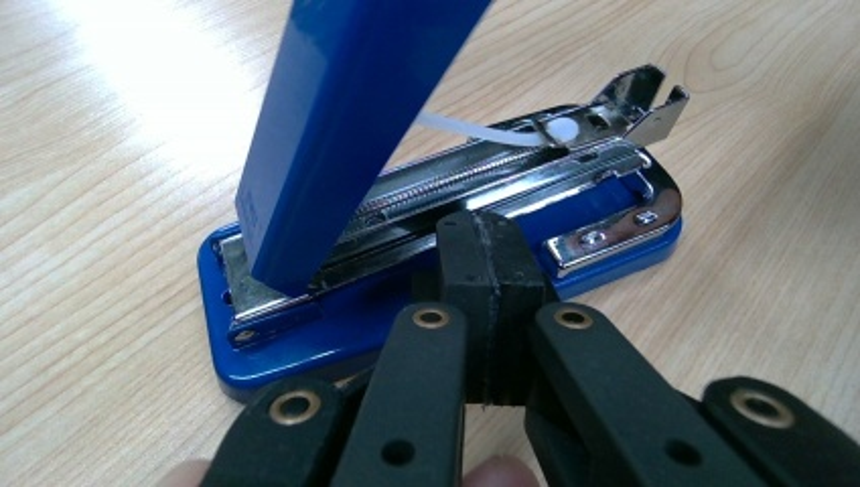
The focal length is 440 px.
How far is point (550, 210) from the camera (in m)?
0.118
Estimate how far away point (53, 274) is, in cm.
12.5
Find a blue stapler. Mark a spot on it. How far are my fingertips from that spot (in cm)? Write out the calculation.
Where the fingertips would meet: pixel (469, 251), depth ≈ 11.2 cm
Blue stapler: pixel (309, 268), depth ≈ 9.5 cm
Ahead = object depth − fingertip depth = 9.5 − 11.2 = -1.7 cm
Right of the fingertips ≈ -3.6 cm
Down from the fingertips ≈ 0.3 cm
Total distance = √(ahead² + right² + down²) = √((-1.7)² + (-3.6)² + 0.3²) = 4.0 cm
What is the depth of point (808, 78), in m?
0.179
